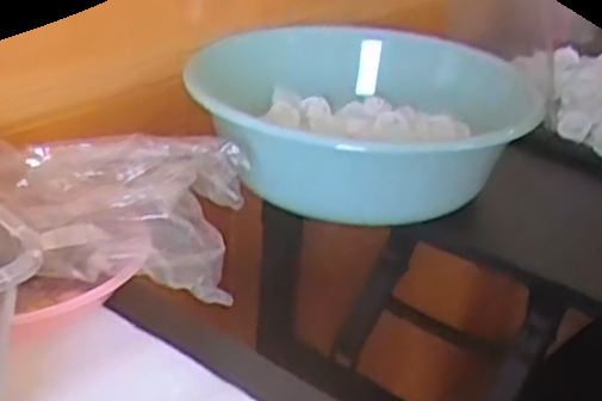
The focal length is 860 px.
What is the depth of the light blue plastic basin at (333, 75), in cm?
73.3
